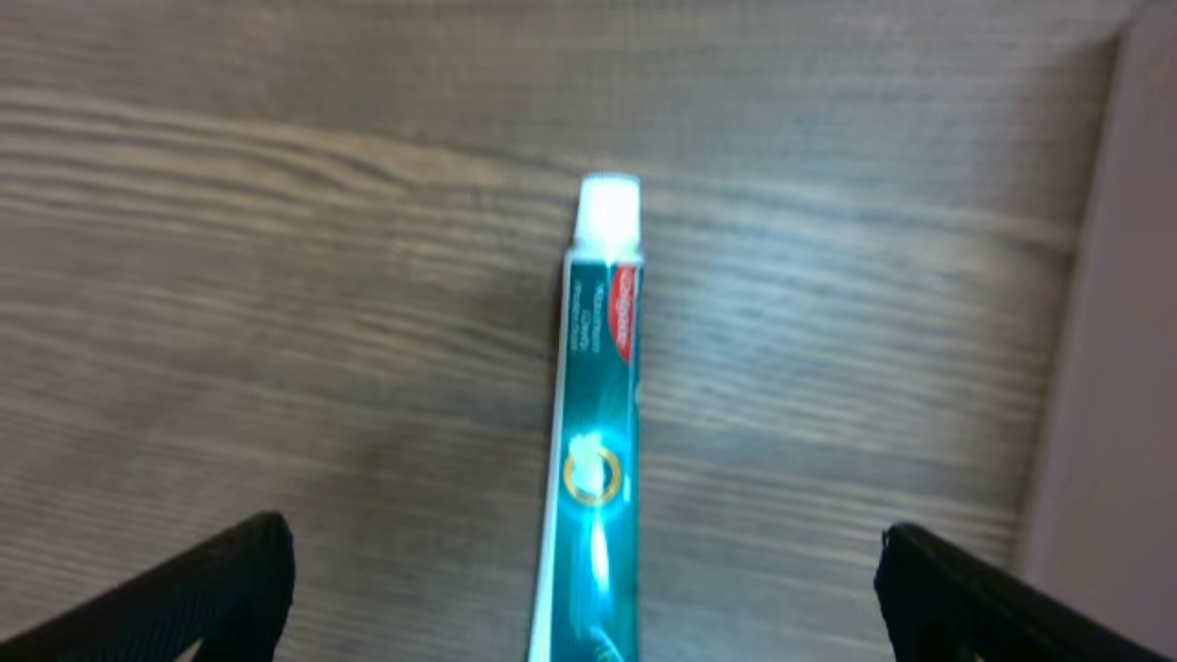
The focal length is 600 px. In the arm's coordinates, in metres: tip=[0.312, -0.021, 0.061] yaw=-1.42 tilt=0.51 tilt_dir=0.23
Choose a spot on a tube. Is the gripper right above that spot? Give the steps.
Tube: at (585, 585)
Going straight down, the gripper lands at: (597, 478)
Gap right in the image ≈ -0.002 m
Gap up in the image ≈ -0.027 m
Image right, in the arm's axes = (cos(yaw), sin(yaw)) = (cos(-1.42), sin(-1.42)) = (0.150, -0.989)
Image up, in the arm's axes = (-sin(yaw), cos(yaw)) = (0.989, 0.150)
Move = gap right × image right + gap up × image up = -0.002 × (0.150, -0.989) + (-0.027) × (0.989, 0.150) = (-0.027, -0.002) m
Target = tip + move = (0.312, -0.021) + (-0.027, -0.002) = (0.285, -0.023) m
Distance to move = √((-0.027)² + (-0.002)²) = 0.027 m
Lined up (within 0.02 m)? 0.027 ≥ 0.02, so no
